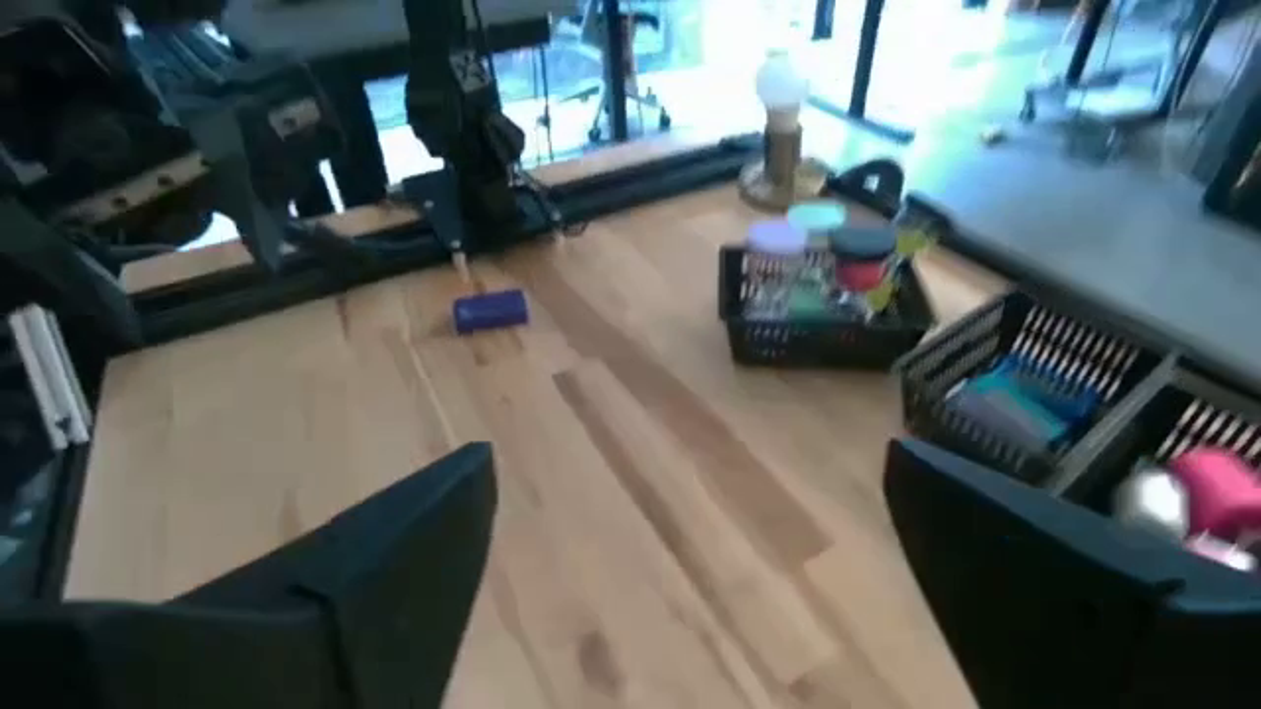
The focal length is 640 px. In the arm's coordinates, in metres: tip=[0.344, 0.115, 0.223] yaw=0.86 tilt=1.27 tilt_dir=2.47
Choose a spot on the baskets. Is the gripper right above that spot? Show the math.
Baskets: pixel (828, 298)
Spot straight below the gripper: below the picture
Gap right in the picture ≈ 0.107 m
Gap up in the picture ≈ 0.325 m
Picture right, in the arm's axes = (cos(yaw), sin(yaw)) = (cos(0.86), sin(0.86)) = (0.652, 0.758)
Picture up, in the arm's axes = (-sin(yaw), cos(yaw)) = (-0.758, 0.652)
Move = gap right × picture right + gap up × picture up = 0.107 × (0.652, 0.758) + 0.325 × (-0.758, 0.652) = (-0.177, 0.293) m
Goal = tip + move = (0.344, 0.115) + (-0.177, 0.293) = (0.167, 0.408) m
Distance to move = √((-0.177)² + 0.293²) = 0.342 m
Lined up (within 0.02 m)? 0.342 ≥ 0.02, so no
